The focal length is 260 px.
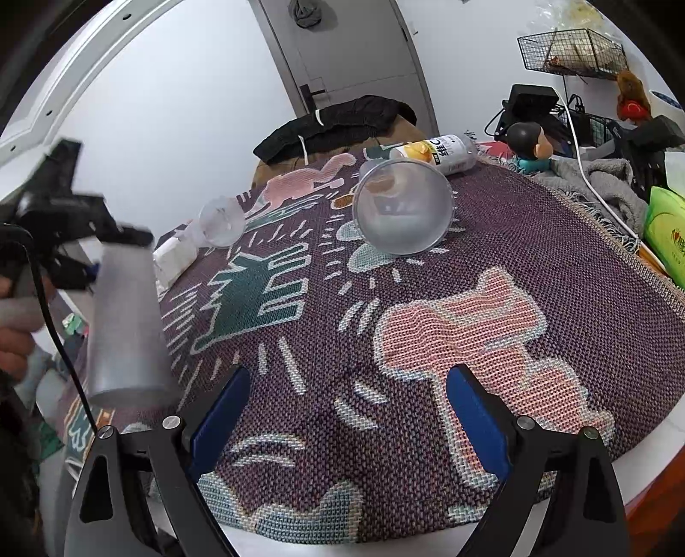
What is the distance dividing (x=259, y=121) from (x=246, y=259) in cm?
161.1

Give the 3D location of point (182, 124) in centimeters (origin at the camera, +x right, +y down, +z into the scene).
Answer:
(-118.2, -122.0, 133.1)

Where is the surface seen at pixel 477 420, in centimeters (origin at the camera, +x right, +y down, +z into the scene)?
(4.7, 4.5, 7.8)

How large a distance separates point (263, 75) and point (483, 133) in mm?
1387

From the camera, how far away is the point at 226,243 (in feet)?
1.315

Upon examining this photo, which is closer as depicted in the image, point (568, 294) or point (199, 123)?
point (568, 294)

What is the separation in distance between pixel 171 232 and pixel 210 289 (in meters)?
0.450

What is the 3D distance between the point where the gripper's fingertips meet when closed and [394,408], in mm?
36

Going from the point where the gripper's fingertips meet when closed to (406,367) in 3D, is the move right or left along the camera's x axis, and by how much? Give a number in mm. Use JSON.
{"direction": "right", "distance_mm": 34}

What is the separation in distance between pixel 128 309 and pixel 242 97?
182.8cm

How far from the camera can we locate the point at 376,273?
0.744ft

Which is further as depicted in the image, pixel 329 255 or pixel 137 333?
pixel 329 255

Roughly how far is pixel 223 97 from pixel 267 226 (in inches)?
64.60

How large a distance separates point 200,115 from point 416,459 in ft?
6.851

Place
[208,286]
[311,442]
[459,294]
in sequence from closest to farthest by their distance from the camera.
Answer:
[311,442] → [459,294] → [208,286]

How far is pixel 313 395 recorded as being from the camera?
0.508 feet

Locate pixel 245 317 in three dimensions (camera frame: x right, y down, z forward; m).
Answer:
(-0.097, 0.022, 0.241)

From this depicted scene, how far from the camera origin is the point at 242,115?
1.377m

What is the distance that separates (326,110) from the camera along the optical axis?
0.672 metres

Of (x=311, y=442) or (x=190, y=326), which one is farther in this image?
(x=190, y=326)

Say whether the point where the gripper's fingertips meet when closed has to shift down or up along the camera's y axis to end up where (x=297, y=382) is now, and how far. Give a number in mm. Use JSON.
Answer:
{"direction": "down", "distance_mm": 22}

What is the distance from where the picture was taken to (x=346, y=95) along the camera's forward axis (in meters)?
1.356

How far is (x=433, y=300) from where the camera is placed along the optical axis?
0.581ft

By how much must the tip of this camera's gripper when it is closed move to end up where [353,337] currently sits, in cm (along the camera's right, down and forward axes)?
(0.4, -0.7, 5.0)

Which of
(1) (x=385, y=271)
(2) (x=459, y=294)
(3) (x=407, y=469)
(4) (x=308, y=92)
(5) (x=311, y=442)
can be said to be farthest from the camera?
(4) (x=308, y=92)

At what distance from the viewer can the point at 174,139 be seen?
1.385m

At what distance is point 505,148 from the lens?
36.9 centimetres
